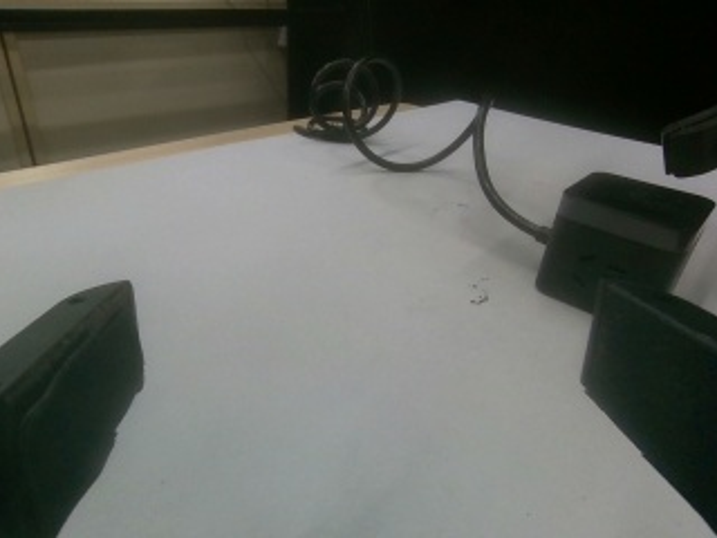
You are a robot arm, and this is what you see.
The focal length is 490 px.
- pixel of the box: (626, 232)
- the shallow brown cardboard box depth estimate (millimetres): Not found.
